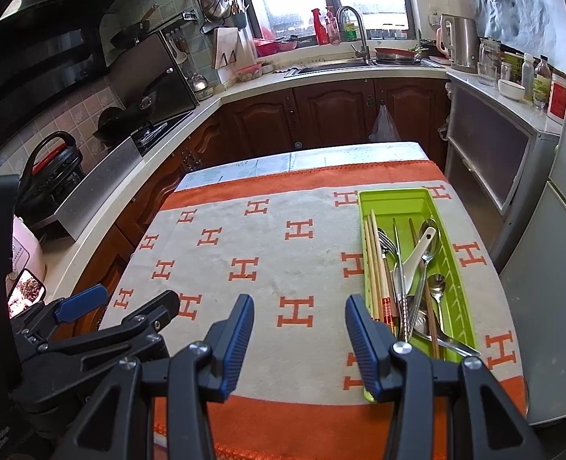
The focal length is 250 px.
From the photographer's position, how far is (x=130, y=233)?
580mm

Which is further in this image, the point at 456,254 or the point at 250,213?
the point at 250,213

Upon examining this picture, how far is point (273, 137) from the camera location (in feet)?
3.820

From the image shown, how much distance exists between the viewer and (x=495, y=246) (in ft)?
2.050

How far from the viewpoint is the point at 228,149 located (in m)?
1.147

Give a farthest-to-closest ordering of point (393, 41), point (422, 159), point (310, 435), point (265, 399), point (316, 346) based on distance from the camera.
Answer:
1. point (393, 41)
2. point (422, 159)
3. point (316, 346)
4. point (265, 399)
5. point (310, 435)

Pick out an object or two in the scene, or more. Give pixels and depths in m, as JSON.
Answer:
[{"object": "green tray", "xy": [460, 302], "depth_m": 0.213}]

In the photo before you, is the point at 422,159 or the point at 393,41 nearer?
the point at 422,159

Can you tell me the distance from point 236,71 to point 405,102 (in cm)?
97.0

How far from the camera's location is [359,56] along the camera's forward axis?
1128 mm

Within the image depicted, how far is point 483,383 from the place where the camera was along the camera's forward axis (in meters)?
0.049

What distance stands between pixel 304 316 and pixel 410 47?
163.2 cm

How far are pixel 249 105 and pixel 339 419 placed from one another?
1183mm

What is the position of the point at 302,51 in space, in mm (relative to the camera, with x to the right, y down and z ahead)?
(98, -1118, 1254)

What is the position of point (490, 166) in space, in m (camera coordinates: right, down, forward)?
(0.703, -0.225, 0.605)

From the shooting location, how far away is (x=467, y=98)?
66.6 cm

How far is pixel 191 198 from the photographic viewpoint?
584 mm

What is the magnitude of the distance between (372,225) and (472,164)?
753mm
